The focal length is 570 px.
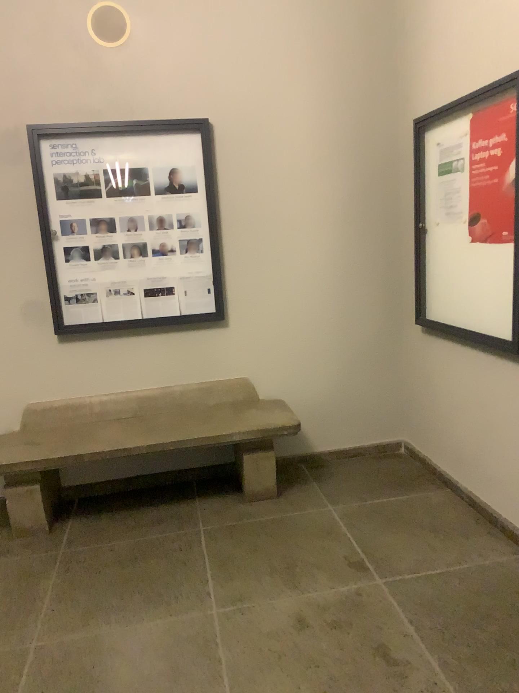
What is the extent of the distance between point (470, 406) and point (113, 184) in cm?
224

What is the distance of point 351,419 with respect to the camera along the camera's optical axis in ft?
12.0

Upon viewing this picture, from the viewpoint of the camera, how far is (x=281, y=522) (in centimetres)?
290

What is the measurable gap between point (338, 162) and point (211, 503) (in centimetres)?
209

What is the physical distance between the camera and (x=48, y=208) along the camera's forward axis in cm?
313

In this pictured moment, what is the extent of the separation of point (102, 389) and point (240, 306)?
0.95m

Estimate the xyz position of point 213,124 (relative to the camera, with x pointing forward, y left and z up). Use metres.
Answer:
(3.22, 0.25, 1.20)

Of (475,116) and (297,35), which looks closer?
(475,116)

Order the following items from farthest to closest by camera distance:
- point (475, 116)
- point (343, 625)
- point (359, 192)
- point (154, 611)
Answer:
1. point (359, 192)
2. point (475, 116)
3. point (154, 611)
4. point (343, 625)

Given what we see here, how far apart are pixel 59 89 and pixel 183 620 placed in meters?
2.67

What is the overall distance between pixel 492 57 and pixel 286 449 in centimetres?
239

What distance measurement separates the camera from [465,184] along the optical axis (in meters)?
2.74

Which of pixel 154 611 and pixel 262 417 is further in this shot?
pixel 262 417

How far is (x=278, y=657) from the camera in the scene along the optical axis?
1.97 m

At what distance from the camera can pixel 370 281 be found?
3.53 metres

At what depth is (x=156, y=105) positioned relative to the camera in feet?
10.4

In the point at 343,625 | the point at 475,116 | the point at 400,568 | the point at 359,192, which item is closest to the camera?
the point at 343,625

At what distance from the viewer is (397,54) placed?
10.9 feet

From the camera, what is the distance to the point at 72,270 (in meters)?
3.21

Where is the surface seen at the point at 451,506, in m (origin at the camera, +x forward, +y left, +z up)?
(2.94, -0.99, -0.86)

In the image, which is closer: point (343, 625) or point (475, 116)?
point (343, 625)

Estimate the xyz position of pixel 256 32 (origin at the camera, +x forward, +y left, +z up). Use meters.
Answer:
(3.18, 0.01, 1.70)

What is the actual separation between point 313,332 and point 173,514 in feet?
4.39
